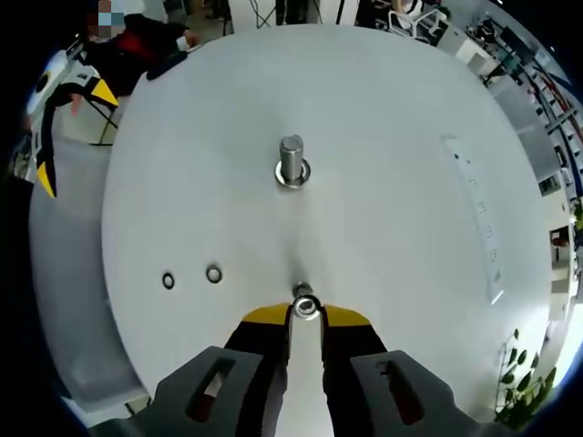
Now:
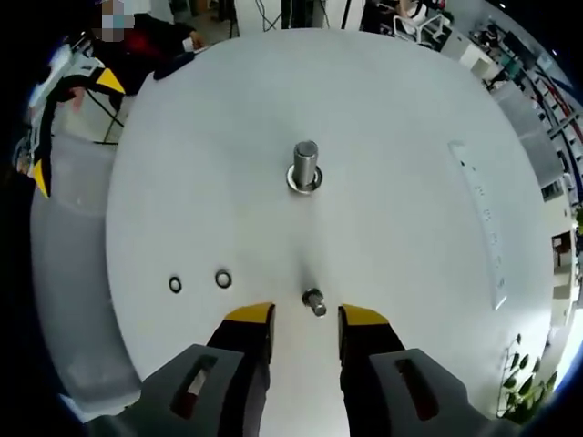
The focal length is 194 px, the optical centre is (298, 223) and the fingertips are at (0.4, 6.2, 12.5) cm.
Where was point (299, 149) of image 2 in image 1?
[284, 144]
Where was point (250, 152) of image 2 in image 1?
[240, 149]
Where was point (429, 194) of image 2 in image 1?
[422, 189]
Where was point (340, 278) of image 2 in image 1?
[331, 273]
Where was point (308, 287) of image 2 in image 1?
[298, 281]
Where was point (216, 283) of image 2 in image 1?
[207, 278]
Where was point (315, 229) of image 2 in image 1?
[305, 224]
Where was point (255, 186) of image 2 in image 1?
[244, 182]
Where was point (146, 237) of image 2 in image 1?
[140, 234]
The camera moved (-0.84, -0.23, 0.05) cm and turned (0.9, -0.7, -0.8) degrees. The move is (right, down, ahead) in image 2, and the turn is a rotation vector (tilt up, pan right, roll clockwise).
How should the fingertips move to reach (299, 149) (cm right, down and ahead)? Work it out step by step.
In image 1: (284, 144)
Lens distortion: too large to triangulate
Depth ≈ 14.1 cm
Right of the camera ≈ 0.1 cm
Down from the camera ≈ -5.7 cm
Offset = (right, down, depth) − fingertips = (0.1, -5.7, 14.1) − (0.4, 6.2, 12.5) = (-0.3, -11.9, 1.6) cm
Between the fingers? no
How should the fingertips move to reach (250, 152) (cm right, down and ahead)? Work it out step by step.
In image 1: (240, 149)
Lens distortion: small
Corrected for the turn = (240, 149) rotated by (-0.9, 0.7, 0.8) degrees = (244, 152)
Shift in x = 244 − 250 = -6 px, too small to triangulate
Depth ≈ 21.2 cm
Right of the camera ≈ -5.5 cm
Down from the camera ≈ -8.3 cm
Offset = (right, down, depth) − fingertips = (-5.5, -8.3, 21.2) − (0.4, 6.2, 12.5) = (-5.9, -14.5, 8.7) cm
Between the fingers? no
